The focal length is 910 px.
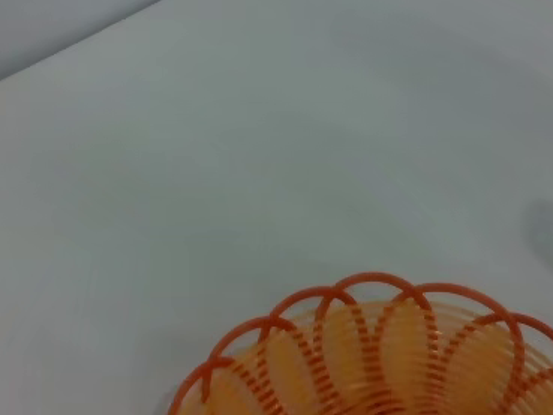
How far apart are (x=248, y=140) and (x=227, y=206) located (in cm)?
5.4

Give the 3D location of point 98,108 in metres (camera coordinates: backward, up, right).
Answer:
(-0.463, 0.050, -0.091)

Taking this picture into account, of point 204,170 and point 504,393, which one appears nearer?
point 504,393

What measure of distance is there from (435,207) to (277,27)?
16.4 cm

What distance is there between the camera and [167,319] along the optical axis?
37.5 centimetres

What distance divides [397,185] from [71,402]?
0.215m

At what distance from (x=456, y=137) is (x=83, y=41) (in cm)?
21.4

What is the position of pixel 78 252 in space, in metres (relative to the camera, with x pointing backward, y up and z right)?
(-0.389, -0.019, -0.085)

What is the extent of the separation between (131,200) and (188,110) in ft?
0.259

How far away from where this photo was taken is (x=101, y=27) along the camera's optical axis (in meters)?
0.518

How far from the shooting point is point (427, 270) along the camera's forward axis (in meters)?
0.434

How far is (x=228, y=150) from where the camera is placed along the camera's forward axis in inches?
18.27

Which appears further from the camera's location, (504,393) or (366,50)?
(366,50)

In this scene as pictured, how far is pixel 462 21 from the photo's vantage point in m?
0.621

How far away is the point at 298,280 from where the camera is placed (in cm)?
40.9

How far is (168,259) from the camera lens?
0.399 metres

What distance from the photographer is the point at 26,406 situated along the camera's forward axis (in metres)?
0.329

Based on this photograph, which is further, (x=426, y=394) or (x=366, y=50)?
(x=366, y=50)

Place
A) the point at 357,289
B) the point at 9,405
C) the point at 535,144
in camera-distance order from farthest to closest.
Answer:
the point at 535,144, the point at 357,289, the point at 9,405

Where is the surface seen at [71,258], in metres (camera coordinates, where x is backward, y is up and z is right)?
(-0.386, -0.022, -0.088)

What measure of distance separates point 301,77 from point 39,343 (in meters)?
0.245

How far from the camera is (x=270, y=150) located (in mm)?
472

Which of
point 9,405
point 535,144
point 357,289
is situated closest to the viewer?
point 9,405
